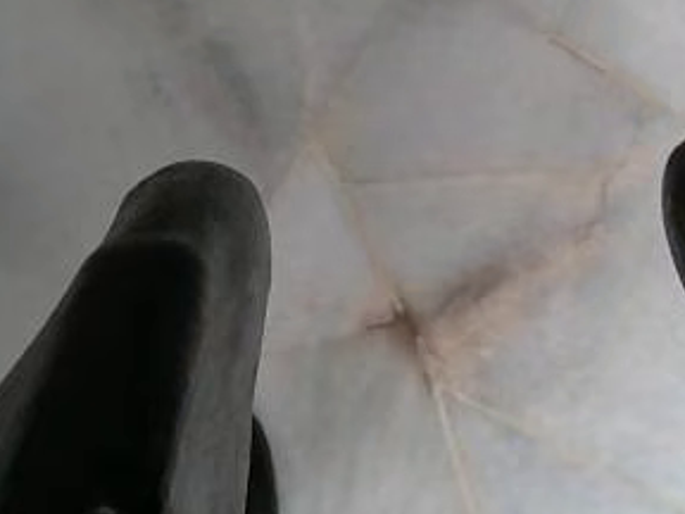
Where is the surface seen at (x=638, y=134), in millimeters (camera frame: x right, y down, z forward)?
(200, -82, 638)

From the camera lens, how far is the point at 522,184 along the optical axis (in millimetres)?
638

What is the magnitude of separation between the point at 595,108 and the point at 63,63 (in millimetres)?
359

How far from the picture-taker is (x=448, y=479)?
25.23 inches

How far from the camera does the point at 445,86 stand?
2.089 feet

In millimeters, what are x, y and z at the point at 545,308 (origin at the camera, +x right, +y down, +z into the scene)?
(135, 34, 639)

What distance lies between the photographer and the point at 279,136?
638 millimetres

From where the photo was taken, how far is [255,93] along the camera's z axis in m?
0.637

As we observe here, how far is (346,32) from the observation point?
25.05 inches

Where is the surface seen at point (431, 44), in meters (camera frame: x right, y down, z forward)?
(0.060, -0.143, 0.636)

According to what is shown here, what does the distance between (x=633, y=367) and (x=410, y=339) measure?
15.0 centimetres

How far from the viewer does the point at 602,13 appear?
0.636m

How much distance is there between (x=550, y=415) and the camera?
25.19 inches

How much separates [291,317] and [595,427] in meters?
0.213

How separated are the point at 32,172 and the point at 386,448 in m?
0.297

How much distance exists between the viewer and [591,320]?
0.639 meters
